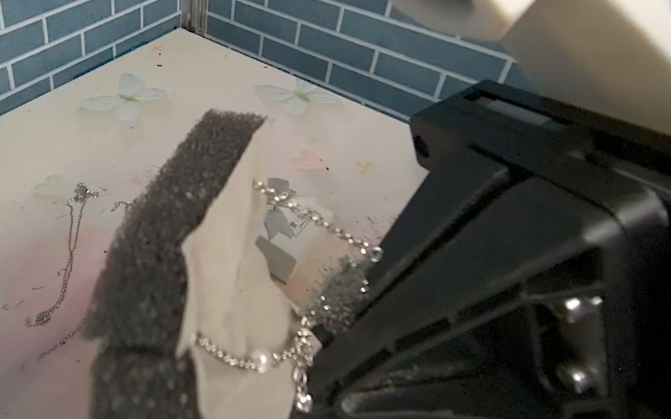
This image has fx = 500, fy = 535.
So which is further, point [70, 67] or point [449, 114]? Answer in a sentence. Point [70, 67] is deeper.
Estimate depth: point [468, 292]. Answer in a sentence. Point [468, 292] sits about 12.8 cm away.
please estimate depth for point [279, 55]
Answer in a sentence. That's 80.3 cm.
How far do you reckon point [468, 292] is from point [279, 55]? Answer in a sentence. It comes to 72.8 cm.
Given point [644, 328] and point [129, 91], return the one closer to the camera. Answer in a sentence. Point [644, 328] is nearer.
